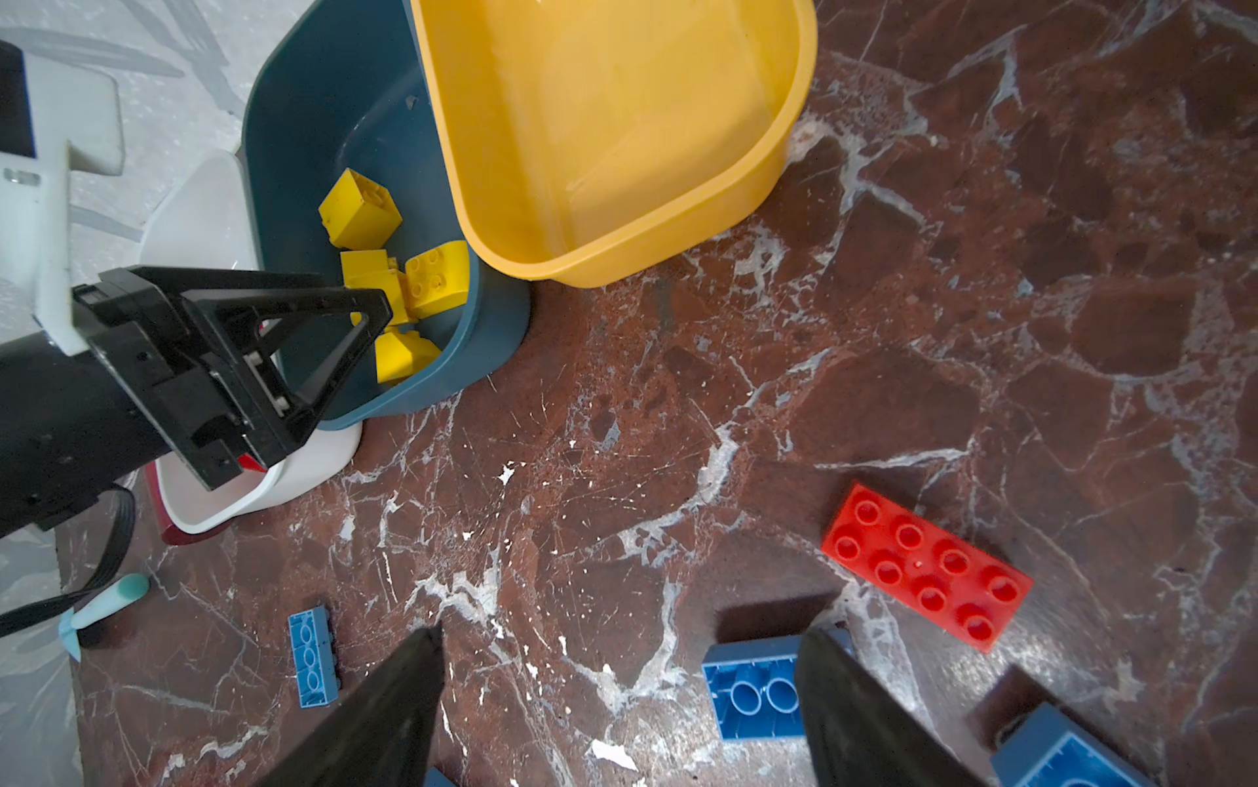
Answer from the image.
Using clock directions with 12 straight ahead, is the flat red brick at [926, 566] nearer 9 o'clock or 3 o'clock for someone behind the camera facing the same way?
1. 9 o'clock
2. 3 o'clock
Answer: 2
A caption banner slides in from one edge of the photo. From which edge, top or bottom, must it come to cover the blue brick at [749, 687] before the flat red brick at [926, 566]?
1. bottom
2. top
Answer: 1
